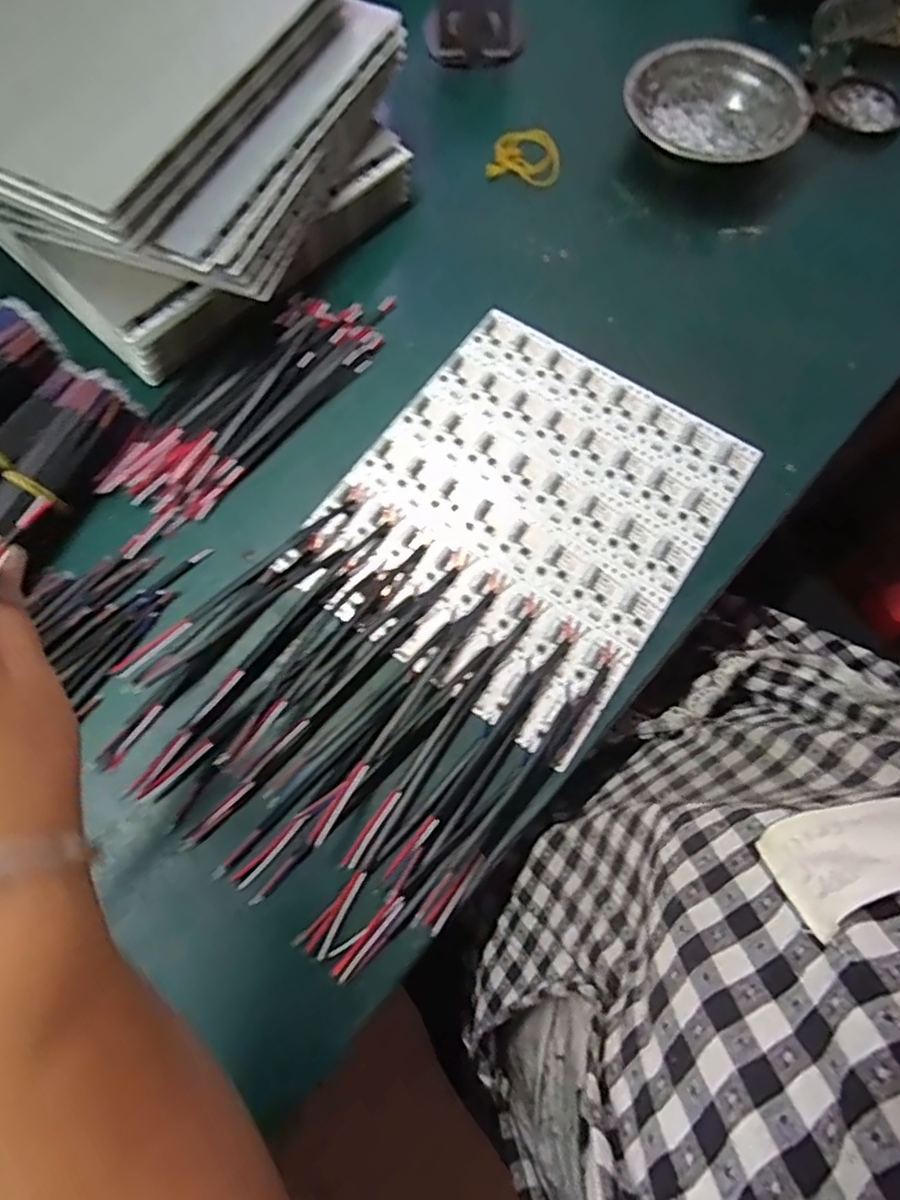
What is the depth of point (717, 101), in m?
0.443
